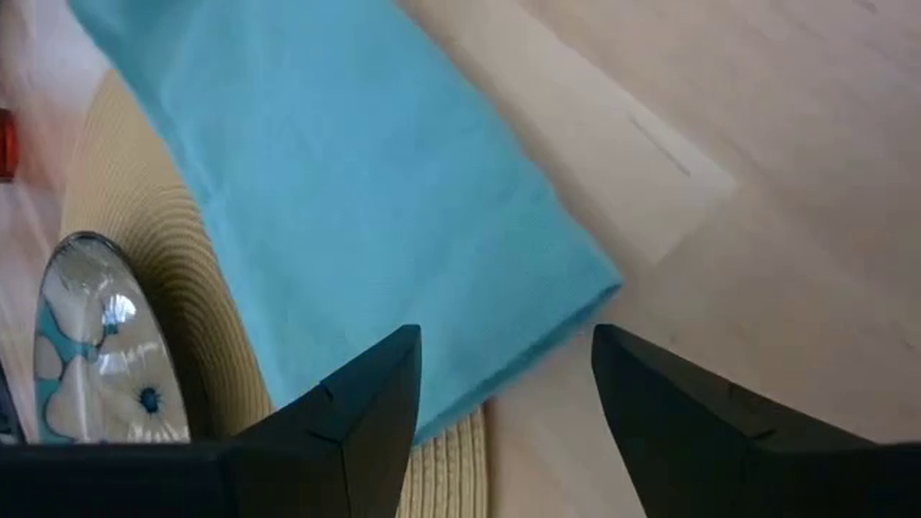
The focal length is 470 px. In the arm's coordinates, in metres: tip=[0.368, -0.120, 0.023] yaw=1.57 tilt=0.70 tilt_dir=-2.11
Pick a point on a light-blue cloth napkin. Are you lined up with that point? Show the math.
Light-blue cloth napkin: at (389, 222)
Where the gripper would land if lowered straight down: (540, 330)
Offset right in the image ≈ -0.049 m
Offset up in the image ≈ 0.030 m
Image right, in the arm's axes = (cos(yaw), sin(yaw)) = (cos(1.57), sin(1.57)) = (0.001, 1.000)
Image up, in the arm's axes = (-sin(yaw), cos(yaw)) = (-1.000, 0.001)
Move = offset right · image right + offset up · image up = -0.049 · (0.001, 1.000) + 0.030 · (-1.000, 0.001) = (-0.030, -0.049) m
Goal = tip + move = (0.368, -0.120) + (-0.030, -0.049) = (0.338, -0.169) m
Distance to move = √((-0.030)² + (-0.049)²) = 0.057 m
Lined up (within 0.02 m)? 0.057 ≥ 0.02, so no
